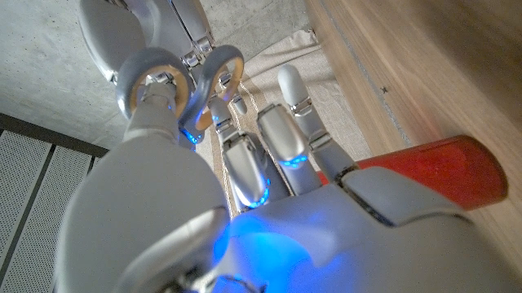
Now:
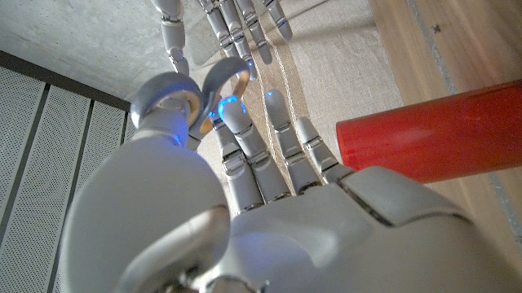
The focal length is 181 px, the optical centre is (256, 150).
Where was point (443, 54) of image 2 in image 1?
[393, 109]
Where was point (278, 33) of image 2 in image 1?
[253, 83]
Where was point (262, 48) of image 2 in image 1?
[237, 102]
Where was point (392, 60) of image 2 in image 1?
[353, 108]
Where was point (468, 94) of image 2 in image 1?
[419, 148]
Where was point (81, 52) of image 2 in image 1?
[48, 97]
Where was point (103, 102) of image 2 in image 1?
[67, 147]
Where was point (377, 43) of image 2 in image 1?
[339, 94]
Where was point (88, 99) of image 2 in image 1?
[49, 144]
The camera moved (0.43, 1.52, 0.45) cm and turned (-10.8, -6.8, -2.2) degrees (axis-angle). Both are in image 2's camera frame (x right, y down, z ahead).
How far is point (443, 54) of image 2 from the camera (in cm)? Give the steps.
In image 1: (393, 109)
Lens distortion: small, but non-square pixels can throw off triangulation
Estimated depth ~ 23.7 cm
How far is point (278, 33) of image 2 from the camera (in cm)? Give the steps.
In image 1: (253, 83)
Lens distortion: small, but non-square pixels can throw off triangulation
Estimated depth ~ 78.1 cm
